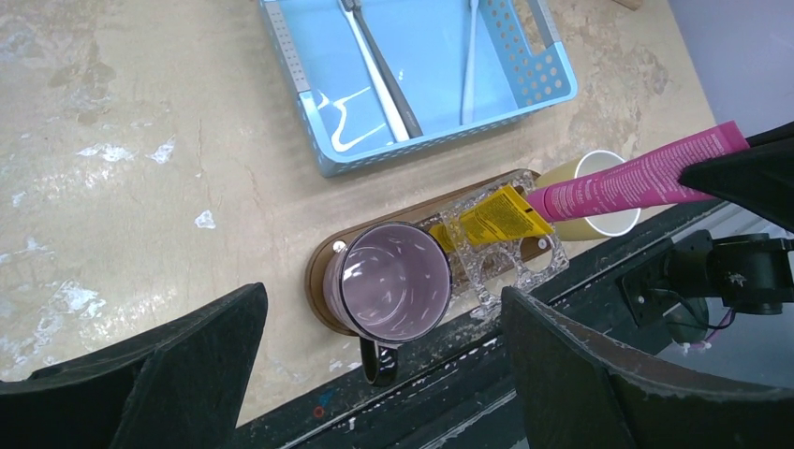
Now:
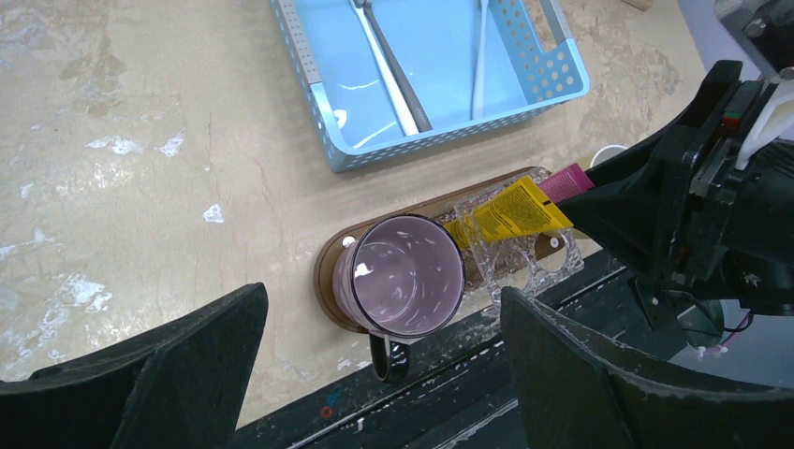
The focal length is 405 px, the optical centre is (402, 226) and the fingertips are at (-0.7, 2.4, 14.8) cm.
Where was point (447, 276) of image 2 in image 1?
[435, 283]
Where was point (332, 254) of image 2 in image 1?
[323, 258]
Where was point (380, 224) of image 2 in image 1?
[369, 232]
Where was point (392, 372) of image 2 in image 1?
[381, 376]
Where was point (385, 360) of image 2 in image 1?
[374, 363]
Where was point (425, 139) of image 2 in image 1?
[414, 145]
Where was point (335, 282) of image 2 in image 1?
[326, 286]
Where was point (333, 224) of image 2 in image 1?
[324, 229]
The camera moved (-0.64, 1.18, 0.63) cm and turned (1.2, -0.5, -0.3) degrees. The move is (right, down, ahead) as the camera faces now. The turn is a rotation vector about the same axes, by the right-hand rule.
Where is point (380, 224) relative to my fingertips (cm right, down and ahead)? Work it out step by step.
Match in image 1: (369, 232)
Lens distortion: small
With the camera's turn undone = (369, 232) rotated by (-1.2, 0.5, 0.3) degrees = (372, 240)
Parallax in y = 240 - 224 = 16 px
Pixels from centre = 240 - 226 = 14 px
Depth = (focal length · move down - pixels from centre · move ahead) / parallax = (405 · 1.18 - 14 · 0.63) / 16 = (477.9 - 8.82) / 16 = 469.08 / 16 = 29.3 cm
Right of the camera = (x - centre x) · depth / focal length = (380 - 402) · 29.3 / 405 = -1.6 cm
Down from the camera = (y - centre y) · depth / focal length = (224 - 226) · 29.3 / 405 = -0.1 cm
Offset = (right, down, depth) - fingertips = (-1.6, -0.1, 29.3) - (-0.7, 2.4, 14.8) = (-0.9, -2.5, 14.5) cm
Between the fingers? no
